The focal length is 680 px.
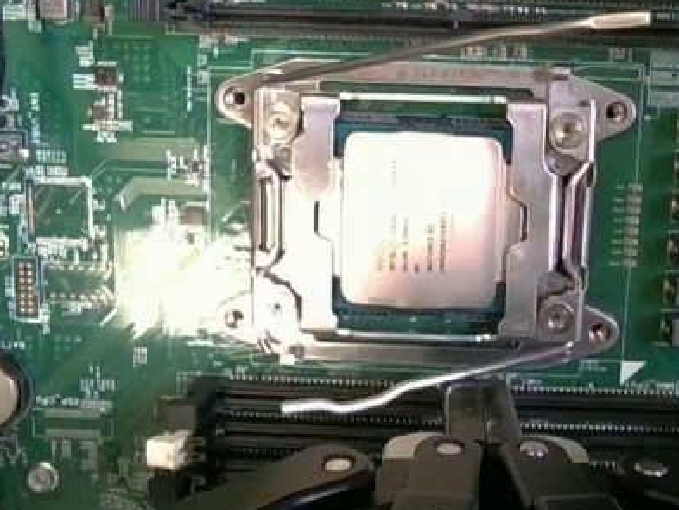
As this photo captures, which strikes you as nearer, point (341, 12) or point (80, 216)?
point (341, 12)

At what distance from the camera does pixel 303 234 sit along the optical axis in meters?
0.167

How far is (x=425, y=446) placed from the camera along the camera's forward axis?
0.113 meters

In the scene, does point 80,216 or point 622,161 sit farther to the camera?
point 80,216

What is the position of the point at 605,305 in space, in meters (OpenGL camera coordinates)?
(0.067, -0.013, -0.167)

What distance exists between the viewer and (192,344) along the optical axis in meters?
0.183

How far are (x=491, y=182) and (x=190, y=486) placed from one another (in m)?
0.104

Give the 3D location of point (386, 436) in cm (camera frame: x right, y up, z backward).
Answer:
(1.2, -4.6, -17.7)

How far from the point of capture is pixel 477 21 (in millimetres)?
154

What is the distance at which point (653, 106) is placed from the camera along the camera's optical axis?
0.512 ft

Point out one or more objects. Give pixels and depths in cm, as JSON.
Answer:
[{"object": "cpu", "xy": [424, 222], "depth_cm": 16.1}, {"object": "green motherboard", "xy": [80, 232], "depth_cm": 18.1}, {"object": "bright metal load plate", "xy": [565, 189], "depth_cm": 15.8}]

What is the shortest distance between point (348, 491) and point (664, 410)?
10.3 centimetres

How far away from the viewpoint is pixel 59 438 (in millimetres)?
193

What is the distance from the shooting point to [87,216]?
0.180 m

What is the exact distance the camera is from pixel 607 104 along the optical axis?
0.512 ft

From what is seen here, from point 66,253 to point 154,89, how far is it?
4.8cm

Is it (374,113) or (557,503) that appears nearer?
(557,503)

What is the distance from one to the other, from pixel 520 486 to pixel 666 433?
9.2cm
